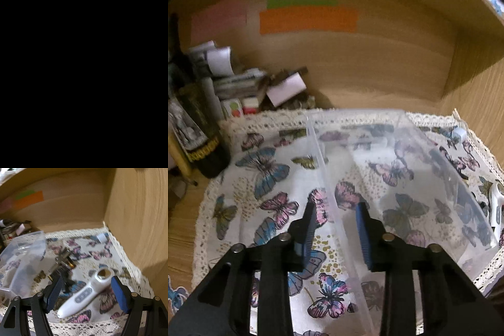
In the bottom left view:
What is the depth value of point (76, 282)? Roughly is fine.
Maybe 20 cm.
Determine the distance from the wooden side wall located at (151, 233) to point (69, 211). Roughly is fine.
About 40 cm.
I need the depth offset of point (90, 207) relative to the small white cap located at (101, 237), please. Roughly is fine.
By about 8 cm.
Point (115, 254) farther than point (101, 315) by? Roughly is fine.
Point (115, 254) sits 15 cm further back.
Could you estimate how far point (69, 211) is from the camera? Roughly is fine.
I'd say 41 cm.
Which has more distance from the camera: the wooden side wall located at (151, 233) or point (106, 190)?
Point (106, 190) sits farther back.
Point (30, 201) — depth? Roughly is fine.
It's roughly 35 cm from the lens.
